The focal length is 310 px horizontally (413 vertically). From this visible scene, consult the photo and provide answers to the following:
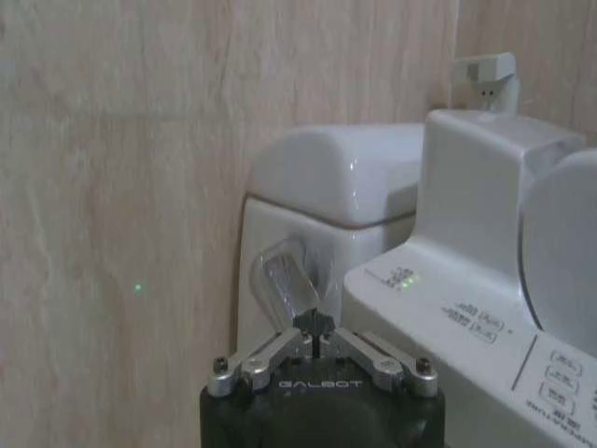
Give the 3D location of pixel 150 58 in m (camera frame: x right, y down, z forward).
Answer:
(-0.147, -0.124, 0.290)

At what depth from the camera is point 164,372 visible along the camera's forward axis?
326 mm

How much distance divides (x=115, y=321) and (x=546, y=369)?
331 mm

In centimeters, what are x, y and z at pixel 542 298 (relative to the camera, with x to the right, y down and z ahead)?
(14.5, 3.1, 18.1)

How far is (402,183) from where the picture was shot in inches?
10.84

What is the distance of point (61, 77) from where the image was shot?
0.246 m

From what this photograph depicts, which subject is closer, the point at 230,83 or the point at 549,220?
the point at 549,220

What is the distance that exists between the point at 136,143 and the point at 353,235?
8.48 inches

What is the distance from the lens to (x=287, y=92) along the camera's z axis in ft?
1.354

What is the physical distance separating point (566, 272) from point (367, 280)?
11.4 centimetres

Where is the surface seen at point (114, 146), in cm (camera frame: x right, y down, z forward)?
(-17.3, -5.8, 27.7)

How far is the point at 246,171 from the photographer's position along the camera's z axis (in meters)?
0.379

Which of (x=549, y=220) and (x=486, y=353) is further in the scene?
(x=549, y=220)

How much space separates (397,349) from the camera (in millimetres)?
162

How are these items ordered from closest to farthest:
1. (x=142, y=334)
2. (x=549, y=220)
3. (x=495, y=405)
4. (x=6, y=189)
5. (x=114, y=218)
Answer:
(x=495, y=405) → (x=549, y=220) → (x=6, y=189) → (x=114, y=218) → (x=142, y=334)

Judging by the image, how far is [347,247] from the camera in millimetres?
249

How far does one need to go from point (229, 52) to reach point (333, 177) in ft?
0.603

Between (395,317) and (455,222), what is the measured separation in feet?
0.285

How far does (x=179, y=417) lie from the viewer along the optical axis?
34.2cm

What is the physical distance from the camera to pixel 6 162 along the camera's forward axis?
0.229 meters

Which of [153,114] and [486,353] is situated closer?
[486,353]

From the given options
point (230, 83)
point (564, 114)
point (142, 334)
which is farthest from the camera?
point (564, 114)

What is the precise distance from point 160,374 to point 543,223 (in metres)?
0.351
